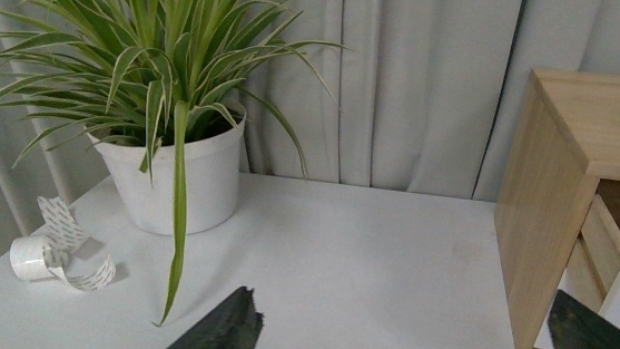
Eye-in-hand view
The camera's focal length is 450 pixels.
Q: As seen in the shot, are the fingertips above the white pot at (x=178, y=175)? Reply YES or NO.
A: NO.
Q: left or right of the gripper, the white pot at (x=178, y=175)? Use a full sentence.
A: To bring the tool in line with the white pot at (x=178, y=175), nudge it left.
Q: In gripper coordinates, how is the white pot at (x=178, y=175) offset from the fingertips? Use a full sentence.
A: You'd move 175 mm to the left, 102 mm down and 305 mm forward.
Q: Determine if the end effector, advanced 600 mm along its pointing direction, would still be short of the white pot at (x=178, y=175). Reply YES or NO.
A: NO
